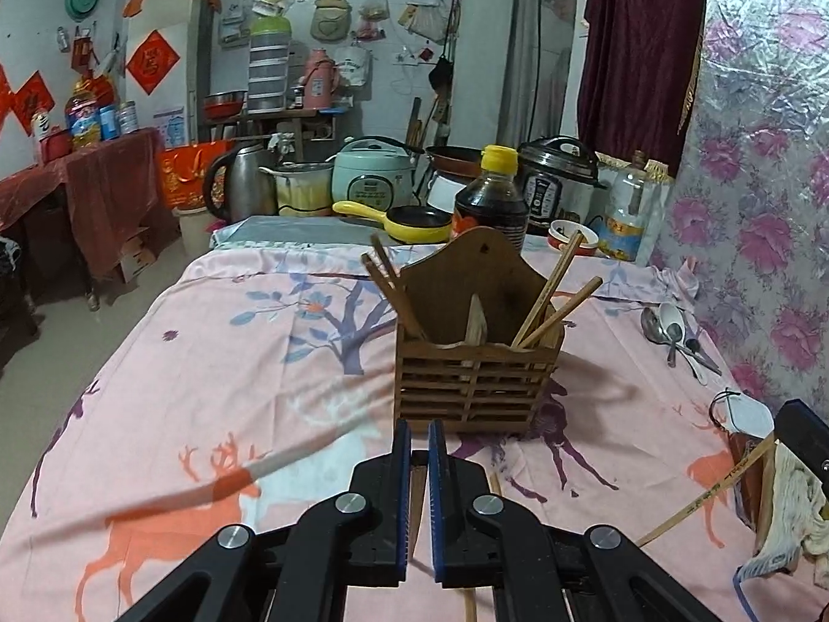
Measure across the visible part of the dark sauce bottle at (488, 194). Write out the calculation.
Actual size ≈ 6.3 cm
Edges: (462, 188), (526, 203)
Size in pixels = √((526 - 462)² + (203 - 188)²) = 66 px
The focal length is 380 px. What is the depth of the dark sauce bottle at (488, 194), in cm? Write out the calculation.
Distance from the camera = focal length · actual size / size in pixels = 380 · 6.3 / 66 = 36.3 cm
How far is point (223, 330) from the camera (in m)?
0.482
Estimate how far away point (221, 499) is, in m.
0.286
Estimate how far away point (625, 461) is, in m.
0.355
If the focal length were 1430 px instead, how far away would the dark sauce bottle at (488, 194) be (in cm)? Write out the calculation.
Distance from the camera = focal length · actual size / size in pixels = 1430 · 6.3 / 66 = 136.5 cm
